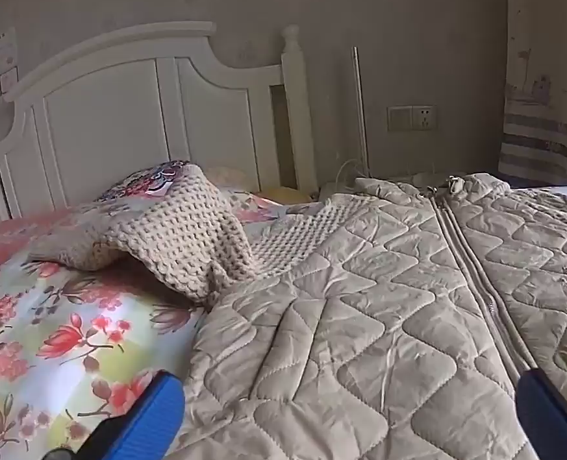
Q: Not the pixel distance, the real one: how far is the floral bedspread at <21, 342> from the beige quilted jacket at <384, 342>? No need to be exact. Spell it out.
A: thirty-seven centimetres
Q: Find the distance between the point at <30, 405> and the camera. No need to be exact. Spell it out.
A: twenty-eight centimetres
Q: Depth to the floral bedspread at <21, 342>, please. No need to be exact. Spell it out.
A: thirty-five centimetres
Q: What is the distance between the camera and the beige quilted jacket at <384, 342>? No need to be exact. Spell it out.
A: thirty centimetres
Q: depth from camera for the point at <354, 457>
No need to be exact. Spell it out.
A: twenty-one centimetres
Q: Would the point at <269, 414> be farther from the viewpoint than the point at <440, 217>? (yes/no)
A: no
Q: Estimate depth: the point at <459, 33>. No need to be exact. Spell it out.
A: one hundred fifteen centimetres
